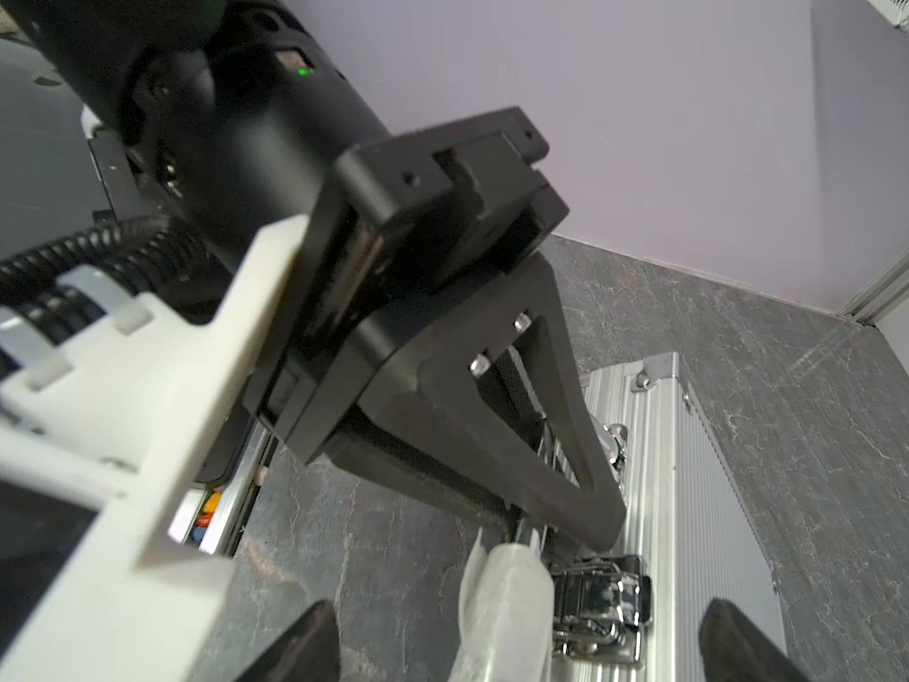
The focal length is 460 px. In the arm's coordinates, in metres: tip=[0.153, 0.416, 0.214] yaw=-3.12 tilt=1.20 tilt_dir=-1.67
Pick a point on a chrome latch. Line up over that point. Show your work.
Chrome latch: at (602, 588)
Where the gripper would land: (508, 641)
Offset right in the image ≈ 0.028 m
Offset up in the image ≈ 0.016 m
Image right, in the arm's axes = (cos(yaw), sin(yaw)) = (cos(-3.12), sin(-3.12)) = (-1.000, -0.022)
Image up, in the arm's axes = (-sin(yaw), cos(yaw)) = (0.022, -1.000)
Move = offset right × image right + offset up × image up = 0.028 × (-1.000, -0.022) + 0.016 × (0.022, -1.000) = (-0.028, -0.017) m
Target = tip + move = (0.153, 0.416) + (-0.028, -0.017) = (0.125, 0.399) m
Distance to move = √((-0.028)² + (-0.017)²) = 0.033 m
Lined up before moving (within 0.02 m)? 0.033 ≥ 0.02, so no
